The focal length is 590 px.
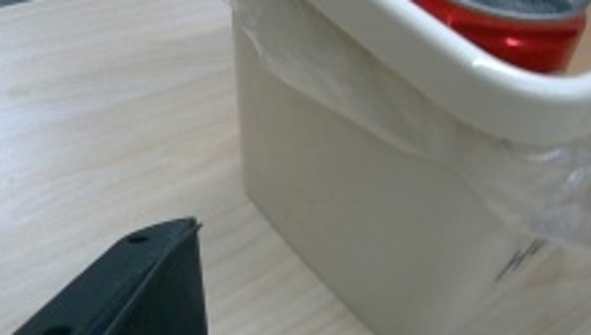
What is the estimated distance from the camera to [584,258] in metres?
0.29

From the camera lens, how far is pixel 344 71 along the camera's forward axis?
18.3 cm

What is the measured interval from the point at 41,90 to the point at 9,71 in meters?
0.03

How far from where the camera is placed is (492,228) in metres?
0.18

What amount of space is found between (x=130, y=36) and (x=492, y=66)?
301 millimetres

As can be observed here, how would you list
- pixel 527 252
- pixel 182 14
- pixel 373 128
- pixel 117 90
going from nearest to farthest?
1. pixel 373 128
2. pixel 527 252
3. pixel 117 90
4. pixel 182 14

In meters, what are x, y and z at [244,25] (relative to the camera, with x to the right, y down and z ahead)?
(-0.017, -0.049, 0.214)

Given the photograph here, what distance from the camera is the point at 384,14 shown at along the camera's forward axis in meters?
0.16

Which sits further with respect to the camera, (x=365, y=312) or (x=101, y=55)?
(x=101, y=55)

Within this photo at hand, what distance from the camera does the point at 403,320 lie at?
9.28 inches

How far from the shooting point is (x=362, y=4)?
162mm

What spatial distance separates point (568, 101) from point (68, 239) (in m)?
0.23

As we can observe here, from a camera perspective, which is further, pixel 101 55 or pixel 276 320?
pixel 101 55

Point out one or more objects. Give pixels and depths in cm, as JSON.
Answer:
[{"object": "bin", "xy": [392, 222], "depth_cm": 20.5}]

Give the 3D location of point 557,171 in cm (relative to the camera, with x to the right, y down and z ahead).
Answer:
(7.5, 0.1, 16.0)

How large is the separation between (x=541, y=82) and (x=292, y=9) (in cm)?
8.5

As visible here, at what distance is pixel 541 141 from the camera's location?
0.477 feet

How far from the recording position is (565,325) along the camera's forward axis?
0.26 metres
